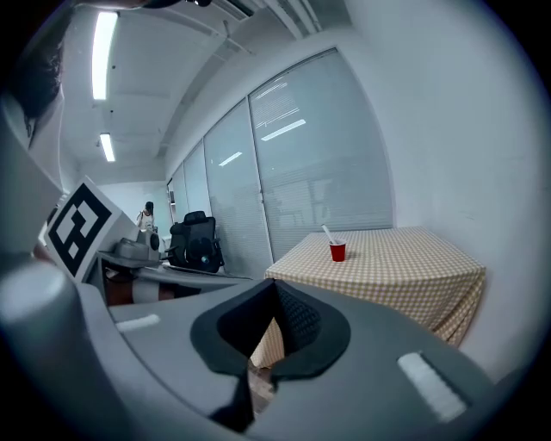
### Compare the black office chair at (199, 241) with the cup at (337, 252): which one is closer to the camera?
The cup.

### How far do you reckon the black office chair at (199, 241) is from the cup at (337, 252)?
172.8 cm.

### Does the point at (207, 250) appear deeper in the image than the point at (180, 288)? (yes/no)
Yes.

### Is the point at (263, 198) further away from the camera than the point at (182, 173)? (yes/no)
No.

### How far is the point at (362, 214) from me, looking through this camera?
82.0 cm.

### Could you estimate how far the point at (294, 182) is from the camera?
108.2 cm.

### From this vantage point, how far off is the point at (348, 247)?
58.0 cm.

